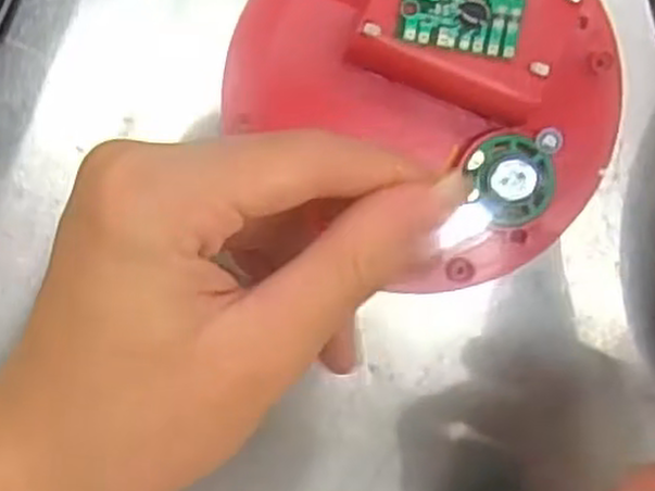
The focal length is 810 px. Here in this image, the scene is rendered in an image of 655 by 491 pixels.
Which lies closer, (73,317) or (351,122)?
(73,317)

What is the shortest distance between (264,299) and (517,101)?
11.6 centimetres

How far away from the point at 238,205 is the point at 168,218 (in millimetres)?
17

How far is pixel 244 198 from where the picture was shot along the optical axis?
180 mm

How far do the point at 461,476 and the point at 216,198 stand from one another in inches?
7.36

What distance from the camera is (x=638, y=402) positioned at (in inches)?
11.79

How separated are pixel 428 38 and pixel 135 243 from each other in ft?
0.411

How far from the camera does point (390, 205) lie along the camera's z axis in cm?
19.7

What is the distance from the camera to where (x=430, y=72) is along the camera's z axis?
0.841 ft

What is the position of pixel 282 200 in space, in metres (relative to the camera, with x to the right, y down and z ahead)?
(-0.011, -0.010, 0.186)

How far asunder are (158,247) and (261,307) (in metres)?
0.031

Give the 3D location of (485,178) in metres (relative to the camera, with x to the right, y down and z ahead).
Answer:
(0.047, -0.021, 0.268)

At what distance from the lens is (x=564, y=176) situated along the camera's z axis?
0.275 meters

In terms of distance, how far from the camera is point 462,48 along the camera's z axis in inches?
10.00

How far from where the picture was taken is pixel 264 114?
0.858 feet

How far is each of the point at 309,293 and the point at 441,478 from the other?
0.158m

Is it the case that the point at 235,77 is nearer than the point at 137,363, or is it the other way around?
the point at 137,363

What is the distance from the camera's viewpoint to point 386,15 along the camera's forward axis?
25.0 centimetres

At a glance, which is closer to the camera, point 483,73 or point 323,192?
point 323,192

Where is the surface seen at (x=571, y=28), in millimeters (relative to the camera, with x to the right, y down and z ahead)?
(71, -65, 260)

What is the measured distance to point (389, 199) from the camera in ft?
0.647
